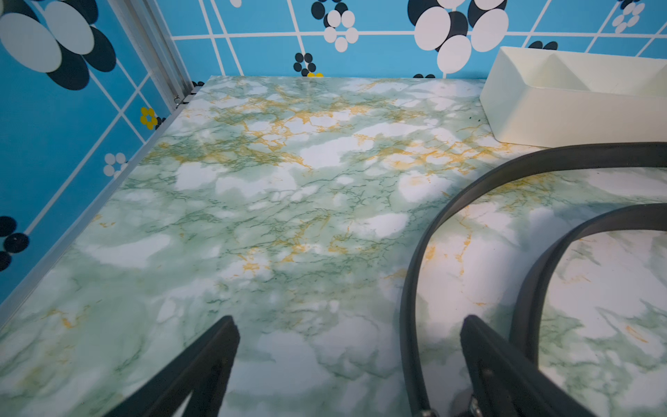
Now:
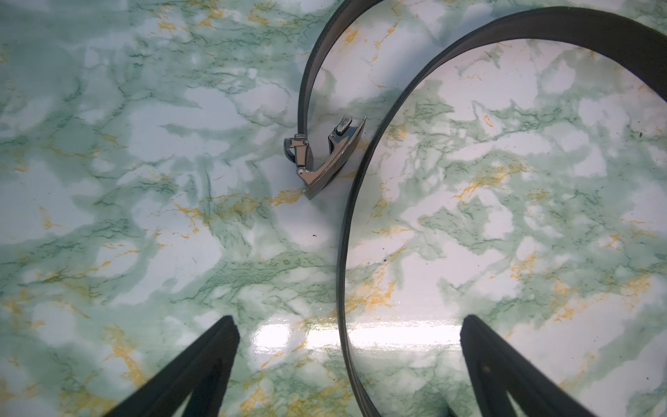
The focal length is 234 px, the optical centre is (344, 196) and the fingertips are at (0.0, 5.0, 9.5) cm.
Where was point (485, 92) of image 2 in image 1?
[604, 295]
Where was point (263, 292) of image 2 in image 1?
out of view
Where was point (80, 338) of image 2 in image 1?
out of view
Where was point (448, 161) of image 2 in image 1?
[627, 411]
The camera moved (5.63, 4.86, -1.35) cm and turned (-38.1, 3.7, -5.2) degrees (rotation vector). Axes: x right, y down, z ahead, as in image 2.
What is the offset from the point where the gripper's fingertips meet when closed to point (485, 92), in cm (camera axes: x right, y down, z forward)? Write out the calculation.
Same point in image 1: (604, 295)
Lens distortion: small
With the camera's turn undone = (604, 295) rotated by (38.1, -3.7, 5.2) degrees = (555, 152)
Disparity in x = 555 - 485 = 70 px
Pixels from centre = 555 - 344 = 211 px
Depth = (focal length * move right - pixels from centre * move ahead) / disparity = (234 * 5.63 - 211 * (-1.35)) / 70 = (1317.42 - (-284.85)) / 70 = 1602.27 / 70 = 22.9 cm
Right of the camera ≈ 13.8 cm
Down from the camera ≈ -9.5 cm
From the fingertips = (right, down, depth) - fingertips = (13.8, -9.5, 22.9) - (0.0, 5.0, 9.5) = (13.8, -14.5, 13.4) cm
Between the fingers? no
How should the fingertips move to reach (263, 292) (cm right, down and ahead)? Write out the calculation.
Same point in image 1: out of view, so can't triangulate
Depth by eye ≈ 19.0 cm
Right of the camera ≈ -6.6 cm
Down from the camera ≈ 7.3 cm
From the fingertips = (right, down, depth) - fingertips = (-6.6, 7.3, 19.0) - (0.0, 5.0, 9.5) = (-6.6, 2.3, 9.5) cm
Between the fingers? no
